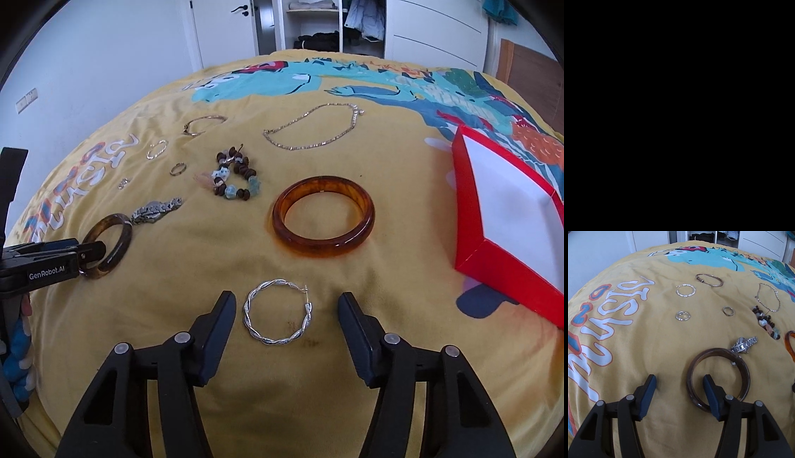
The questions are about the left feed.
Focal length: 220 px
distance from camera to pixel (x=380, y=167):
185 millimetres
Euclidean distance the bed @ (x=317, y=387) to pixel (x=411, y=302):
72 millimetres
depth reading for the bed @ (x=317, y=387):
90 millimetres
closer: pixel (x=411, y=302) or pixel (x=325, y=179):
Pixel (x=411, y=302)
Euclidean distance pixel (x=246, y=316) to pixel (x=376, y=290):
77 millimetres
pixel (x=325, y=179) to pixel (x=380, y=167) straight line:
61 millimetres
